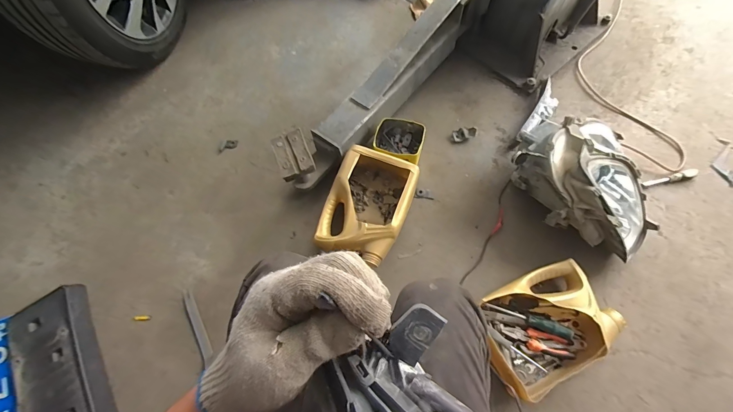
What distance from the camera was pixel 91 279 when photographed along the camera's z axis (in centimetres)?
88.4

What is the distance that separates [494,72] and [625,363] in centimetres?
89.6

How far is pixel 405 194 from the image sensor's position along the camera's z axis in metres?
0.804

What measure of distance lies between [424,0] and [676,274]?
3.953 feet

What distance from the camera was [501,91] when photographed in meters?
1.039

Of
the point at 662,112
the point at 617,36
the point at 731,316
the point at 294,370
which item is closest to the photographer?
the point at 294,370

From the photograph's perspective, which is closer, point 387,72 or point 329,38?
point 387,72

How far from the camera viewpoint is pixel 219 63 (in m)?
1.134

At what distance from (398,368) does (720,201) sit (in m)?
1.152

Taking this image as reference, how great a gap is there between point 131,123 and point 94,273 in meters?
0.493

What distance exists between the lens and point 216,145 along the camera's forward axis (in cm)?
97.3

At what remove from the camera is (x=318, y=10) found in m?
1.259

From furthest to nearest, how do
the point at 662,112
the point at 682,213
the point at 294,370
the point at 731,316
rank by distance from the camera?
the point at 662,112, the point at 682,213, the point at 731,316, the point at 294,370

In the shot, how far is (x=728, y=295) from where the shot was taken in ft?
2.457

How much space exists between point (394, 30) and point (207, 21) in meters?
0.740

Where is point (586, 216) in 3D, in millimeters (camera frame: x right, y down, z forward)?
(495, 23, 708)

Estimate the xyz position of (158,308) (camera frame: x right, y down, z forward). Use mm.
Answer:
(-526, 260, 796)

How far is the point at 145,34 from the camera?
3.442ft

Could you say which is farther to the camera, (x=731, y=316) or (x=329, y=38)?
(x=329, y=38)

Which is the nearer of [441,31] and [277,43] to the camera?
[441,31]

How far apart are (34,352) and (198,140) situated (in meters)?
0.633

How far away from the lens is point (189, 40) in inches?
47.26

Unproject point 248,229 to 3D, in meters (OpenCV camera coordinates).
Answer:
(-0.348, 0.069, 0.925)
